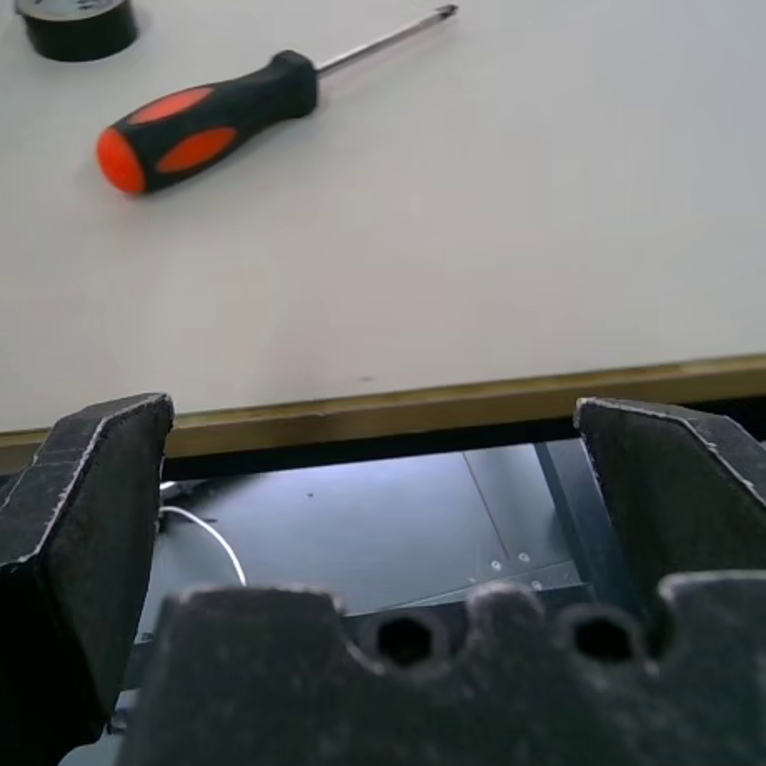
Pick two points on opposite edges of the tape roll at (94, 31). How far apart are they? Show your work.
Real size ≈ 4.7 cm
Edge pixels: (27, 31), (137, 31)
Apparent size = 137 - 27 = 110 px
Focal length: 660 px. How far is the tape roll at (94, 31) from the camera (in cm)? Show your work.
Distance = focal length × real size / apparent size = 660 × 4.7 / 110 = 28.2 cm
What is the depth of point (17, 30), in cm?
31.1
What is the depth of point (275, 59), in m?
0.255
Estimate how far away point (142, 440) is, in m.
0.089
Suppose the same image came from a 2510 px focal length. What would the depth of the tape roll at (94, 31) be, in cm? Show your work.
Distance = focal length × real size / apparent size = 2510 × 4.7 / 110 = 107.2 cm
